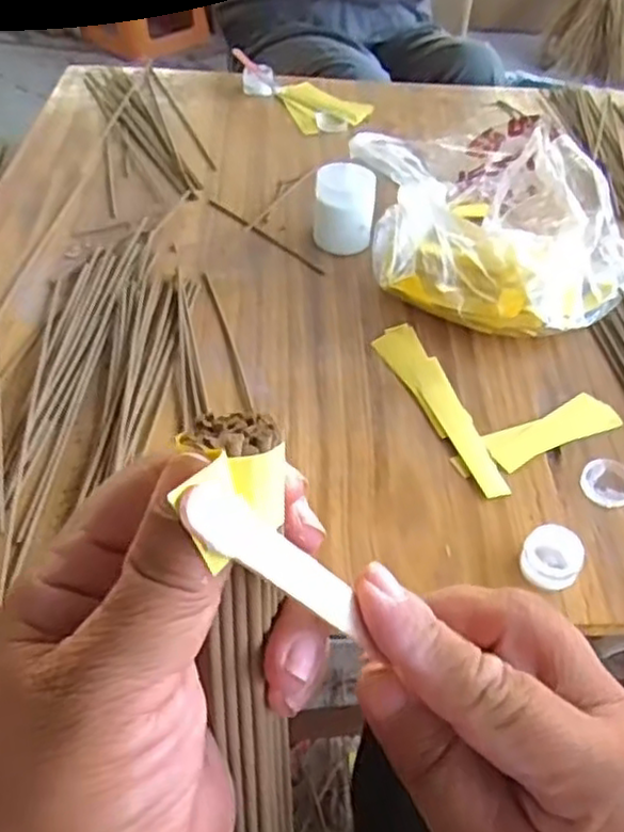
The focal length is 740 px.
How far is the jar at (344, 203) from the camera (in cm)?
70.9
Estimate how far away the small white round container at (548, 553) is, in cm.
47.9
